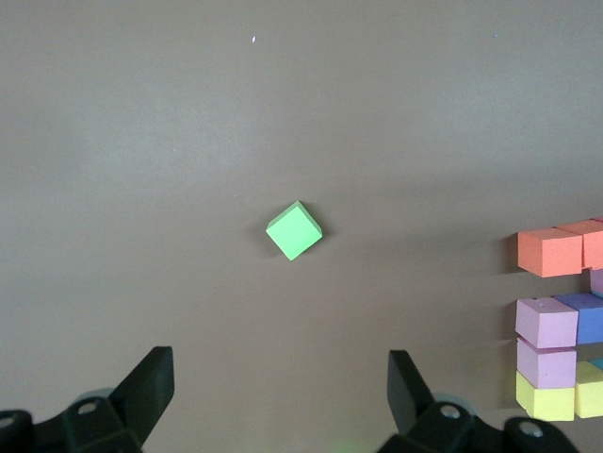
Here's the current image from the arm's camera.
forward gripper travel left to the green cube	37.9 cm
